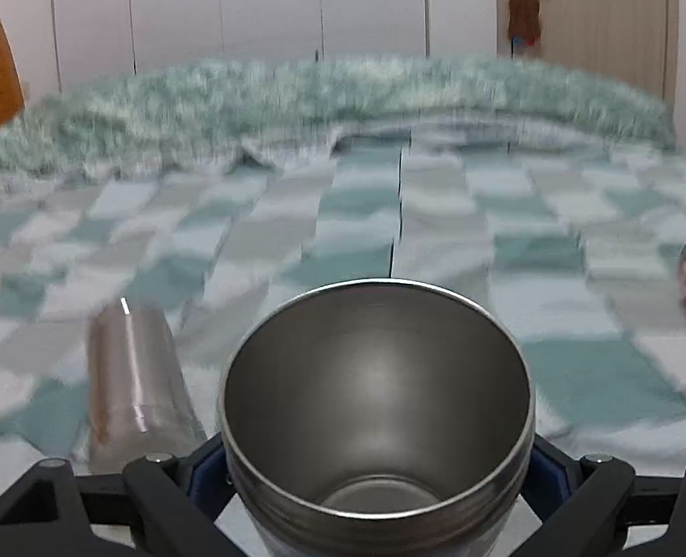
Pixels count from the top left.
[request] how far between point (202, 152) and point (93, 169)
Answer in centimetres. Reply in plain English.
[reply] The actual distance between point (202, 152) and point (93, 169) is close to 22.4 centimeters.
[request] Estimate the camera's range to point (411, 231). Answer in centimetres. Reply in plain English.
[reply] Point (411, 231) sits 53.2 centimeters from the camera.
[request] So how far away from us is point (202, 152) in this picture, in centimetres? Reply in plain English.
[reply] From where the picture was taken, point (202, 152) is about 89.3 centimeters away.
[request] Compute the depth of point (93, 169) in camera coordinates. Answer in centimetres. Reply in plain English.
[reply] Seen from the camera, point (93, 169) lies at a depth of 86.2 centimeters.
